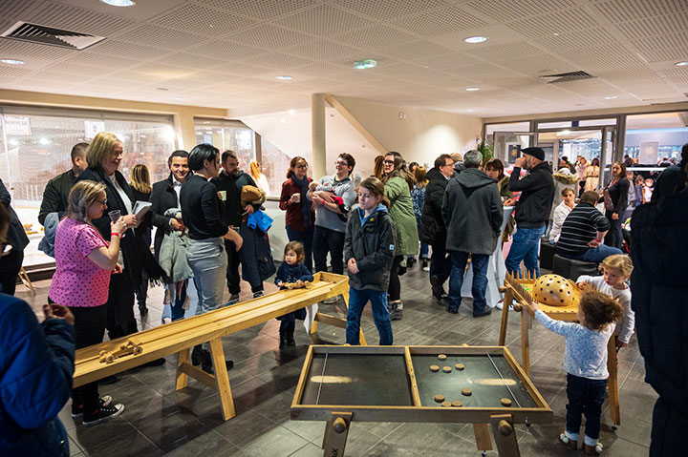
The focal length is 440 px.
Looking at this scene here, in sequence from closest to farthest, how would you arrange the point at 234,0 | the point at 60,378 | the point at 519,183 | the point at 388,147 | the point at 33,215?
the point at 60,378
the point at 234,0
the point at 519,183
the point at 33,215
the point at 388,147

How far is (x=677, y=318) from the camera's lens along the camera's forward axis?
1.12 metres

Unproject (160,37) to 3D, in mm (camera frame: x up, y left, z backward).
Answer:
(1768, 1701, -4047)

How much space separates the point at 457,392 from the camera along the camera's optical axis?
1897mm

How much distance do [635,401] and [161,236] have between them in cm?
368

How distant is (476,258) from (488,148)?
296 inches

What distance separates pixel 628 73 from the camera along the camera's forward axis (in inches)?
238

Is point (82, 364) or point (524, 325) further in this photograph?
point (524, 325)

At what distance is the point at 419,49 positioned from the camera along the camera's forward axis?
182 inches

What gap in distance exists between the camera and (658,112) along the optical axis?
31.9ft

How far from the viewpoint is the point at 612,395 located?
8.32 feet

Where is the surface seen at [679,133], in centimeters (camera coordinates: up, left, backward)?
(279, -982, -1279)

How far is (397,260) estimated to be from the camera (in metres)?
4.38

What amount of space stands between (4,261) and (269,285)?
2664mm

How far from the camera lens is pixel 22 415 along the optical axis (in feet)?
3.57

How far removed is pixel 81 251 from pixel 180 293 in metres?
1.53

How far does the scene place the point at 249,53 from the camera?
15.5 ft

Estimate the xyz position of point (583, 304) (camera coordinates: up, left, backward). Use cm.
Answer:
(-39, -122, -223)

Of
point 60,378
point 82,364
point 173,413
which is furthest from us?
point 173,413

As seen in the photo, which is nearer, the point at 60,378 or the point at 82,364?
the point at 60,378

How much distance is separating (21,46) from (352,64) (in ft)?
11.2

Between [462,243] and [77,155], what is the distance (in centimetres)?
340
